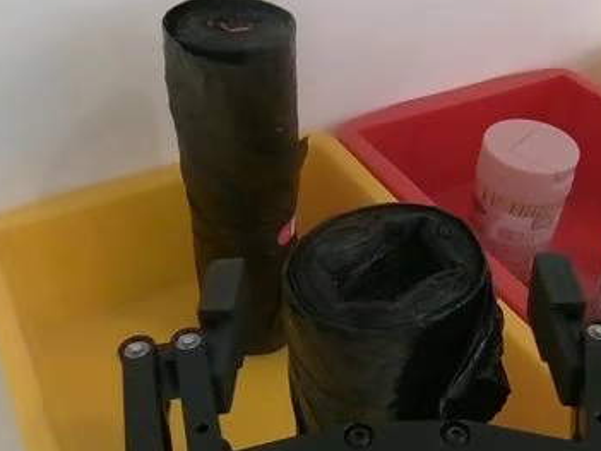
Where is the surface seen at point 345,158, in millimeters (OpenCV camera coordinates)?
(24, -36, 361)

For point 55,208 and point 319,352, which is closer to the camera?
point 319,352

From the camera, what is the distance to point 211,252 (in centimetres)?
30.9

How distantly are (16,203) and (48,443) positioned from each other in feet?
0.435

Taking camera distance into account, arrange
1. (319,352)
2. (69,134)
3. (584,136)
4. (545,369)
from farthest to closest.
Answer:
(584,136)
(69,134)
(545,369)
(319,352)

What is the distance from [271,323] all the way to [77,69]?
0.472 ft

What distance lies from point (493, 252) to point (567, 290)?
216mm

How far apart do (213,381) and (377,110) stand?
0.887ft

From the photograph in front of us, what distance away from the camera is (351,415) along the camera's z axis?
0.163m

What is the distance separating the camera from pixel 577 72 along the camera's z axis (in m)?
0.477

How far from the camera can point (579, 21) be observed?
0.446 metres

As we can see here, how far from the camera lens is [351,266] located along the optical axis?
0.546ft

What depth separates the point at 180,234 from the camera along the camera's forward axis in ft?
1.178

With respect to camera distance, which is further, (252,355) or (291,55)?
(252,355)

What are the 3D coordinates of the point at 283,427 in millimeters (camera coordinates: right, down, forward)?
(-7, 93, 312)

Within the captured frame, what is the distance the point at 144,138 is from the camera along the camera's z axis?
1.098ft

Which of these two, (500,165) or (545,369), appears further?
(500,165)

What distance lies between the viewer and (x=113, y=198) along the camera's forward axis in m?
0.332

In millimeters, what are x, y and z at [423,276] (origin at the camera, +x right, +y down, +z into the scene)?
(30, 13, 164)

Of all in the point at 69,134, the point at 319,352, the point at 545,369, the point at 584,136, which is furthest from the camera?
the point at 584,136

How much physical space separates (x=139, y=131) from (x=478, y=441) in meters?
0.257

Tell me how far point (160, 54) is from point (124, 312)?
0.136 meters

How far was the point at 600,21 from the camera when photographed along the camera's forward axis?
45.7 cm
